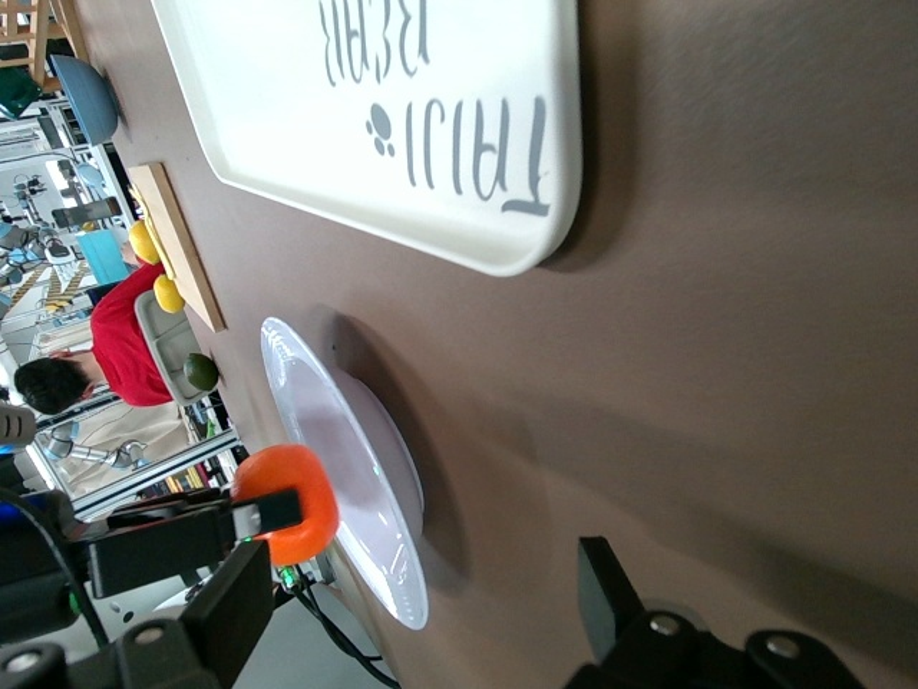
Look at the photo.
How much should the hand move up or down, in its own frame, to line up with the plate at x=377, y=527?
Down 3.7 in.
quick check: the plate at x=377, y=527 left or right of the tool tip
Left.
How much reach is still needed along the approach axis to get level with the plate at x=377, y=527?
8.7 in.
